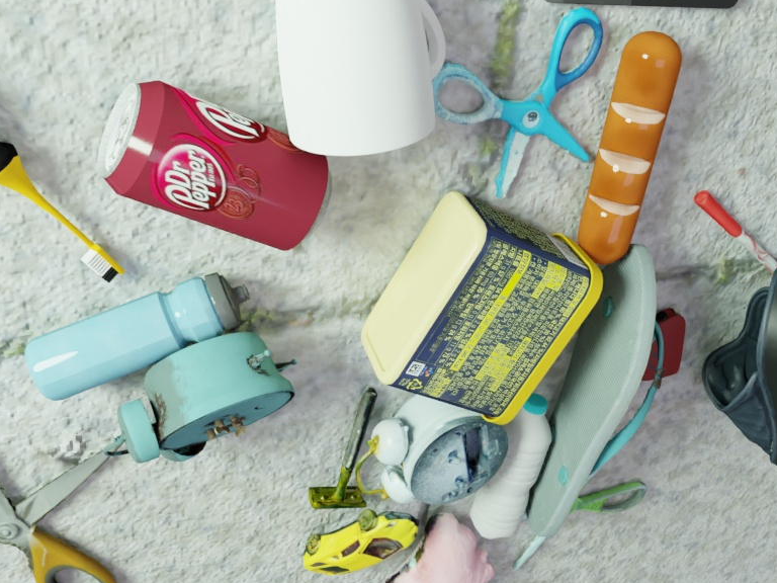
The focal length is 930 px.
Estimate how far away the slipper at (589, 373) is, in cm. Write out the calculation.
Edges: (648, 251), (543, 537)
Real span across the view ~ 23.6 cm
Apparent span = sqrt((648 - 543)**2 + (537 - 251)**2) = 305 px
Distance = focal length * real span / apparent span = 930 * 23.6 / 305 = 72.0 cm
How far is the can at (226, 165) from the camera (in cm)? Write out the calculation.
Edges: (105, 125), (322, 205)
Real span across the view ~ 12.7 cm
Apparent span = sqrt((322 - 105)**2 + (205 - 125)**2) = 231 px
Distance = focal length * real span / apparent span = 930 * 12.7 / 231 = 51.1 cm
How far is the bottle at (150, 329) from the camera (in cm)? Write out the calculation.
Edges: (31, 376), (248, 292)
Real span across the view ~ 14.0 cm
Apparent span = sqrt((248 - 31)**2 + (376 - 292)**2) = 233 px
Distance = focal length * real span / apparent span = 930 * 14.0 / 233 = 55.9 cm
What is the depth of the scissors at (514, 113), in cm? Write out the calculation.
Edges: (434, 105), (603, 33)
Real span across the view ~ 11.7 cm
Apparent span = sqrt((603 - 434)**2 + (105 - 33)**2) = 184 px
Distance = focal length * real span / apparent span = 930 * 11.7 / 184 = 59.1 cm
